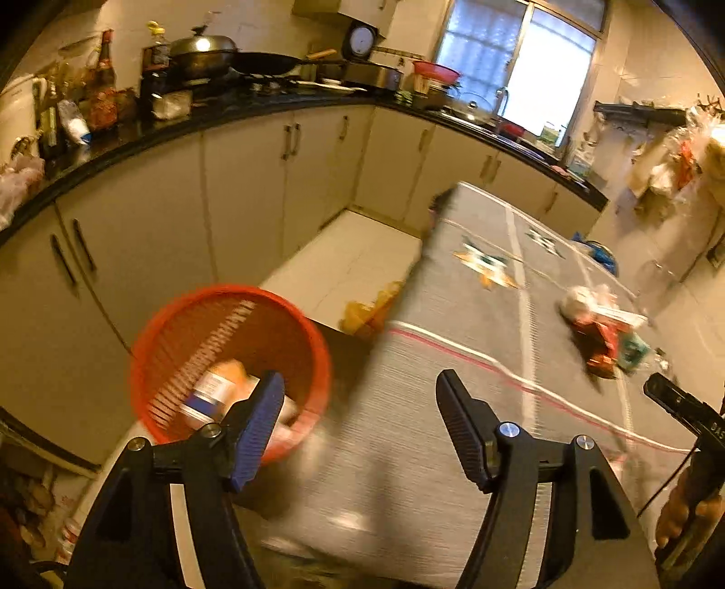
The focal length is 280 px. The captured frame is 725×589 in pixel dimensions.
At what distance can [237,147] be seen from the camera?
0.647 metres

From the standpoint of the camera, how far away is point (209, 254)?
0.767 meters

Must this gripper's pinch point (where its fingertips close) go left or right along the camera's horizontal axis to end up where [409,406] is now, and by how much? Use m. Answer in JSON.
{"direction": "right", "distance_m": 0.035}

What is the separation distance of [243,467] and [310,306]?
1141 millimetres

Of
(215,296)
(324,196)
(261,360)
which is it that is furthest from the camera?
(324,196)

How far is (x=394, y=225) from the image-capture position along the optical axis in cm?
176.3

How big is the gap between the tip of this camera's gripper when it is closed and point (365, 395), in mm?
65

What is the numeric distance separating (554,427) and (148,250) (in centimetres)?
81.2

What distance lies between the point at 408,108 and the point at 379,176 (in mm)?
466

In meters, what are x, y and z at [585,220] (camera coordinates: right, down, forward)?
(1.283, -0.456, 1.163)

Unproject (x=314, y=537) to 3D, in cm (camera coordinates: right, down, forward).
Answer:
(-2.7, 13.5, 11.5)

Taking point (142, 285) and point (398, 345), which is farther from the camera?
point (142, 285)

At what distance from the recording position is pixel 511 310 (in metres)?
0.295

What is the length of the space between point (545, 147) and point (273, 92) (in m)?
1.794

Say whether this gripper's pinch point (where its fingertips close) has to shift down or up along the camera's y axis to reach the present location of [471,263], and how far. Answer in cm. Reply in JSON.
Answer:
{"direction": "up", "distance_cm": 8.3}

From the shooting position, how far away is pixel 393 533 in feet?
0.407

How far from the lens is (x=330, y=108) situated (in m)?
0.961

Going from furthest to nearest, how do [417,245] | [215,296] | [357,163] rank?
[417,245] → [357,163] → [215,296]

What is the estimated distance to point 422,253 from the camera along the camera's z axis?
1.156 ft

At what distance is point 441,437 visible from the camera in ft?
0.575

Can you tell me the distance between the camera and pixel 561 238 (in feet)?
1.817

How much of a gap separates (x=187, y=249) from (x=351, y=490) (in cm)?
75.8

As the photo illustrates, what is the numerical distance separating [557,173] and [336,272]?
4.370ft

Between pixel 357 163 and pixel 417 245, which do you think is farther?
pixel 417 245

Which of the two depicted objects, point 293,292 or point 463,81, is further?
point 463,81

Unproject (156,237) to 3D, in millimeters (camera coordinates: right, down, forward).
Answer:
(-502, -156, 537)

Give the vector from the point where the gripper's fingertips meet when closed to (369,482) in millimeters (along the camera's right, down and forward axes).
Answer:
(6, 77, 15)
